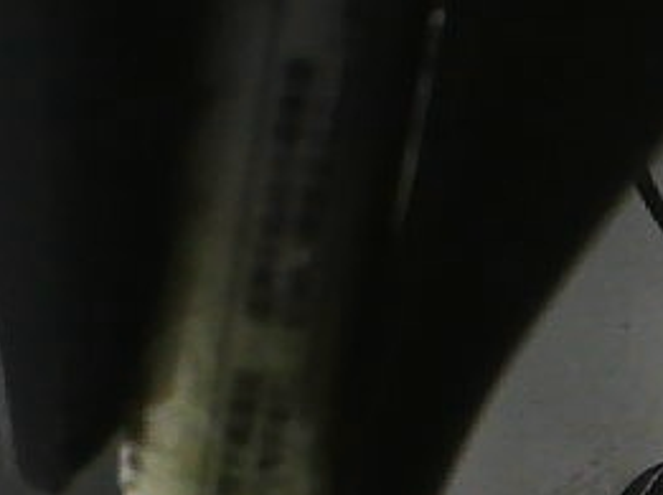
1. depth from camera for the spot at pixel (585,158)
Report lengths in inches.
2.4 in
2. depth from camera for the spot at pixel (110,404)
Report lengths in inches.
3.0 in
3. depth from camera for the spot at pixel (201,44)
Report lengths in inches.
2.5 in
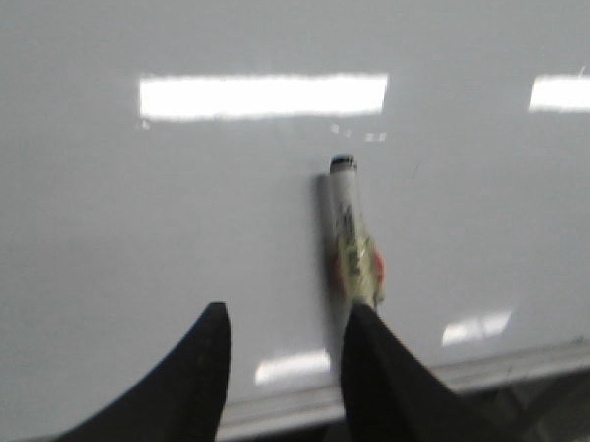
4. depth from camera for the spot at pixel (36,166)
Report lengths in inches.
8.8 in
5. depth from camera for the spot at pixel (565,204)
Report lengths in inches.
13.4 in
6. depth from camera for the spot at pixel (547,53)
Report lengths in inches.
13.9 in
